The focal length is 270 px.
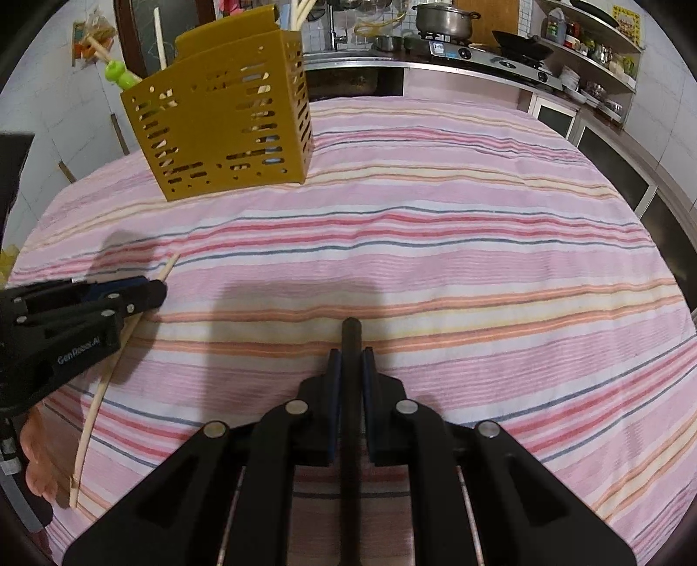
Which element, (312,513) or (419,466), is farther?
(312,513)

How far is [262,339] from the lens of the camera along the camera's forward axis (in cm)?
13.2

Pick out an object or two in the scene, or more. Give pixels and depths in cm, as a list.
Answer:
- dark chopstick [350, 418]: 10.3 cm
- pink striped cloth [435, 243]: 16.1 cm

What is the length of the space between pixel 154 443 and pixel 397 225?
198 millimetres

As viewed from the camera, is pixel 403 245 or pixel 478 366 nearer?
pixel 478 366

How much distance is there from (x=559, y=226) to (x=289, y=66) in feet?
0.786

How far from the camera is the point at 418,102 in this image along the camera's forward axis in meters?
0.310

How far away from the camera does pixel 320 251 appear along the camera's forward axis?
0.162 meters

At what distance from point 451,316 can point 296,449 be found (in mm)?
102

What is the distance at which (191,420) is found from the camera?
106 millimetres

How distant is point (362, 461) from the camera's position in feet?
0.314

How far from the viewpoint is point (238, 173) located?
0.202 metres

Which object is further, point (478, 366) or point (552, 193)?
point (552, 193)

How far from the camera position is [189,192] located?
0.213 m

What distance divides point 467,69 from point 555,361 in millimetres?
1060

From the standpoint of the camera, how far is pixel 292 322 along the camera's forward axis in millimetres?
136

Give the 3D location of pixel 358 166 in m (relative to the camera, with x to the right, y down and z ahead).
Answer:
(0.008, -0.102, 0.214)

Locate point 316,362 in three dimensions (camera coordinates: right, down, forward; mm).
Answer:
(-16, 37, 124)
